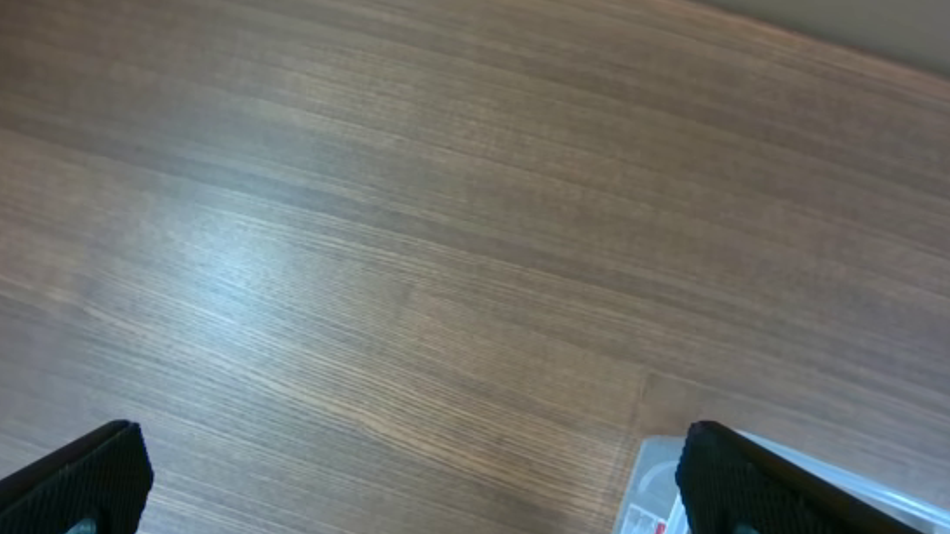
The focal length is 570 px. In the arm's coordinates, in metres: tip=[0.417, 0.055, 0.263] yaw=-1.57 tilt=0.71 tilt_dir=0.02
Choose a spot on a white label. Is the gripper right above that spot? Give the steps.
White label: pixel (644, 526)
Going straight down, the gripper lands at: (419, 407)
Offset right in the image ≈ 0.139 m
Offset up in the image ≈ -0.068 m
Image right, in the arm's axes = (cos(yaw), sin(yaw)) = (cos(-1.57), sin(-1.57)) = (0.001, -1.000)
Image up, in the arm's axes = (-sin(yaw), cos(yaw)) = (1.000, 0.001)
Move = offset right × image right + offset up × image up = 0.139 × (0.001, -1.000) + (-0.068) × (1.000, 0.001) = (-0.068, -0.139) m
Target = tip + move = (0.417, 0.055) + (-0.068, -0.139) = (0.349, -0.084) m
Length of the move = √((-0.068)² + (-0.139)²) = 0.155 m
Lined up (within 0.02 m)? 0.155 ≥ 0.02, so no
